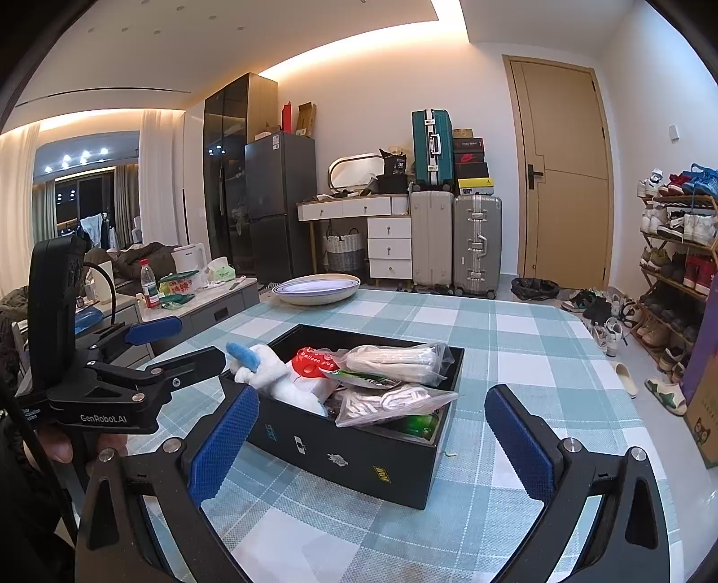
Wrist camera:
Camera distance of the black box at pixel (341, 449)? Reply in plain English.
=> It's 0.5 ft away.
Range to the red packet at pixel (314, 359)? Reply in plain English.
=> That's 0.8 ft.
Which sits further from the lens, the side table at pixel (196, 309) or the blue ear at pixel (244, 354)? Reply in plain English.
=> The side table sits farther back.
Depth check: which is nearer the camera, the point at (533, 176) or the point at (300, 132)? Reply in plain English.
=> The point at (533, 176) is closer to the camera.
What's the length of the vector from the side table at pixel (196, 309) to the red packet at pixel (314, 359)? Reply in plain English.
=> Somewhere around 3.0 ft.
What distance separates the point at (442, 163) from the camera? Reply in plain English.
=> Roughly 5.6 ft.
Camera distance of the point at (317, 255)? Reply in plain English.
=> 8.3 ft from the camera.
